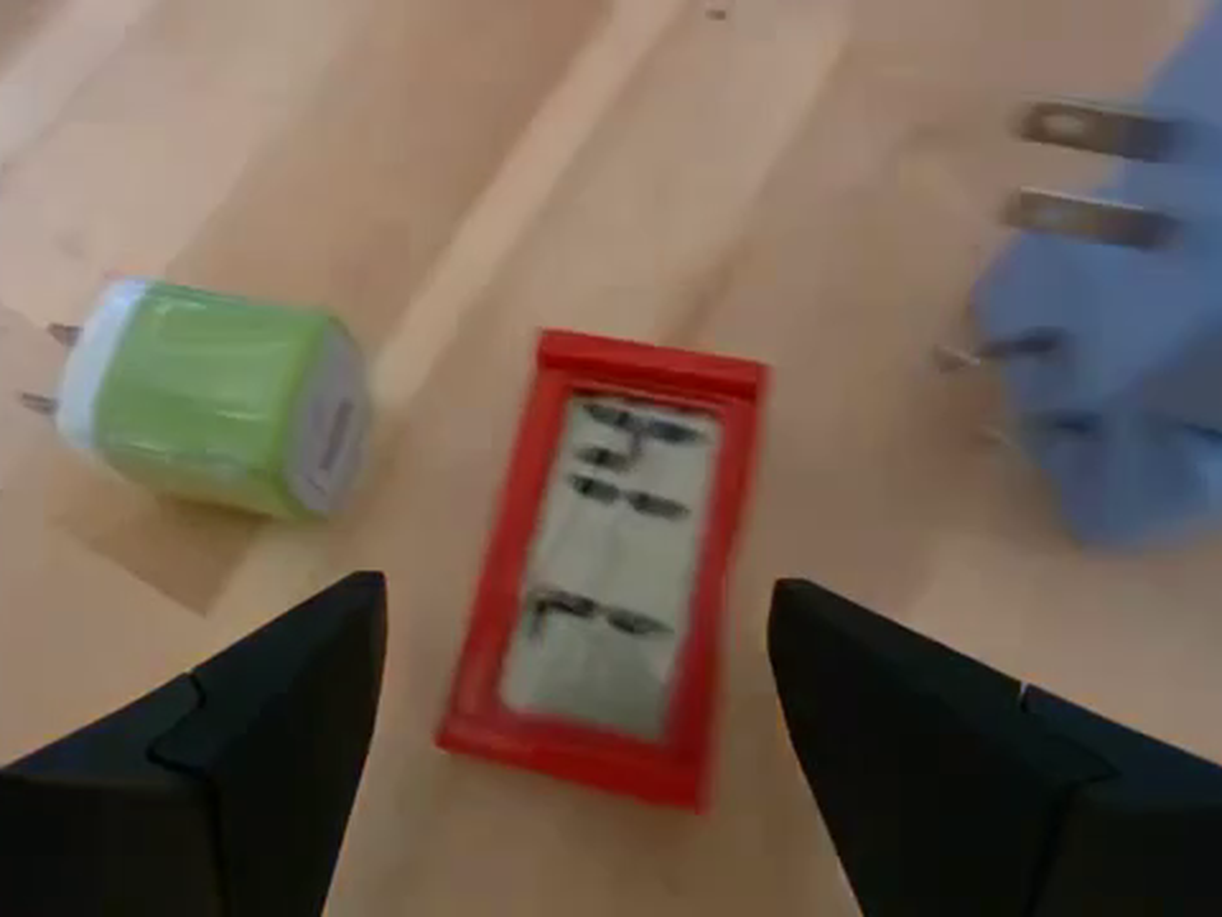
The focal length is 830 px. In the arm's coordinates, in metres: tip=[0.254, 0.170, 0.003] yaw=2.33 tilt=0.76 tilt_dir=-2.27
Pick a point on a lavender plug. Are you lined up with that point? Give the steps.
Lavender plug: pixel (1141, 306)
Going straight down, the gripper lands at: (579, 636)
Error right in the image ≈ 0.066 m
Error up in the image ≈ 0.028 m
Image right, in the arm's axes = (cos(yaw), sin(yaw)) = (cos(2.33), sin(2.33)) = (-0.688, 0.725)
Image up, in the arm's axes = (-sin(yaw), cos(yaw)) = (-0.725, -0.688)
Move = error right × image right + error up × image up = 0.066 × (-0.688, 0.725) + 0.028 × (-0.725, -0.688) = (-0.066, 0.029) m
Goal = tip + move = (0.254, 0.170) + (-0.066, 0.029) = (0.188, 0.199) m
Length of the move = √((-0.066)² + 0.029²) = 0.072 m
Lined up (within 0.02 m)? 0.072 ≥ 0.02, so no
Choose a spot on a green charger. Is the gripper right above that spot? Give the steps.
Green charger: pixel (215, 431)
Going straight down, the gripper lands at: (579, 636)
Error right in the image ≈ -0.049 m
Error up in the image ≈ 0.024 m
Image right, in the arm's axes = (cos(yaw), sin(yaw)) = (cos(2.33), sin(2.33)) = (-0.688, 0.725)
Image up, in the arm's axes = (-sin(yaw), cos(yaw)) = (-0.725, -0.688)
Move = error right × image right + error up × image up = -0.049 × (-0.688, 0.725) + 0.024 × (-0.725, -0.688) = (0.016, -0.052) m
Goal = tip + move = (0.254, 0.170) + (0.016, -0.052) = (0.270, 0.118) m
Length of the move = √(0.016² + (-0.052)²) = 0.054 m
Lined up (within 0.02 m)? 0.054 ≥ 0.02, so no
